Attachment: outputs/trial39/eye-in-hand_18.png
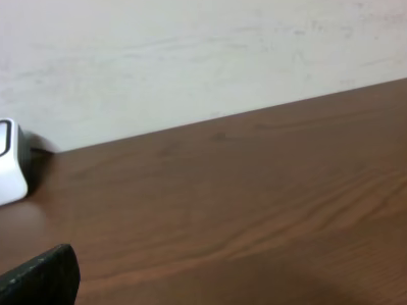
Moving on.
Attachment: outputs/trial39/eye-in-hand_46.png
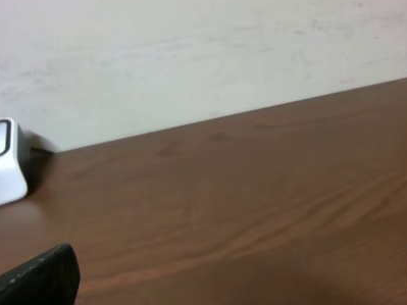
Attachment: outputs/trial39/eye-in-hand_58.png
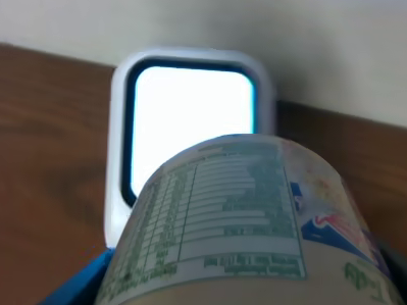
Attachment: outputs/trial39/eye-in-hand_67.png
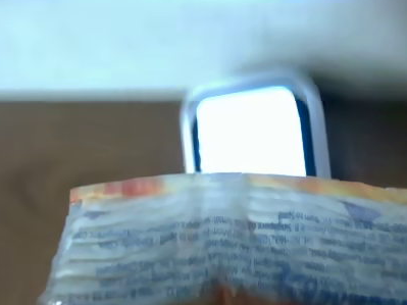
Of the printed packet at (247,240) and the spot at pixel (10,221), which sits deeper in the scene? the spot at pixel (10,221)
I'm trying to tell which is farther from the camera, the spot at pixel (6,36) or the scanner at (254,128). the spot at pixel (6,36)
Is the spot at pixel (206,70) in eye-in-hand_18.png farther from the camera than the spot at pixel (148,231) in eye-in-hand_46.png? yes
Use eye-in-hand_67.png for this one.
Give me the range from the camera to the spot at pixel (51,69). 33.0 centimetres
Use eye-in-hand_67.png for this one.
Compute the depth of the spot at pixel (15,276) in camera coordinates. 33.4 centimetres
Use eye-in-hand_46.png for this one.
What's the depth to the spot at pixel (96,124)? 60.4 centimetres
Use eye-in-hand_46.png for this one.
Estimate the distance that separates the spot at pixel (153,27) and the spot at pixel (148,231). 33.2 centimetres
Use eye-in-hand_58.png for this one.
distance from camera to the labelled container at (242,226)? 6.0 centimetres
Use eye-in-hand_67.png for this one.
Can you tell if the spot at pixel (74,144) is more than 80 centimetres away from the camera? no
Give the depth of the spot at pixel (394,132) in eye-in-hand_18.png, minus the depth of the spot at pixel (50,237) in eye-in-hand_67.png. 12.7 centimetres
